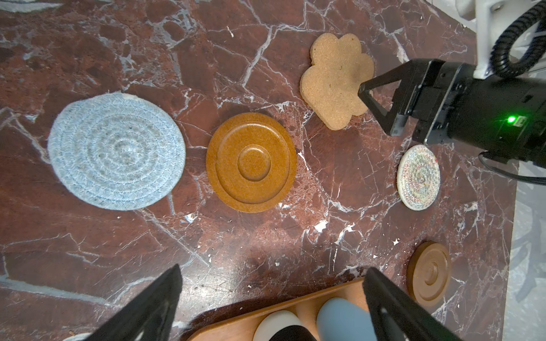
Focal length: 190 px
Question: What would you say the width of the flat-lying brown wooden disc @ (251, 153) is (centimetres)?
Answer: Close to 10.7 centimetres.

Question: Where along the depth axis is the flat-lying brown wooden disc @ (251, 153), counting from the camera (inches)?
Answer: The flat-lying brown wooden disc @ (251, 153) sits about 9.0 inches away.

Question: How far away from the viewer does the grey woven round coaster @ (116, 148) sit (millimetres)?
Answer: Close to 182 millimetres.

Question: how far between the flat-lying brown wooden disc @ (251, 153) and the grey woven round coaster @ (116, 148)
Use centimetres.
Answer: Roughly 13.1 centimetres.

